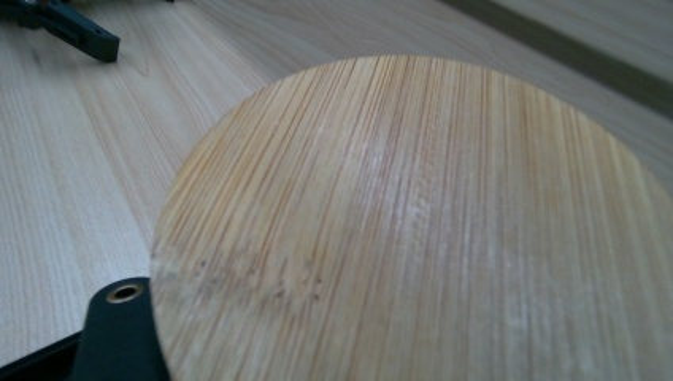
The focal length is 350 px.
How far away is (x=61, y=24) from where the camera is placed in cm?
25.1

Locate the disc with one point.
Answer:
(421, 230)
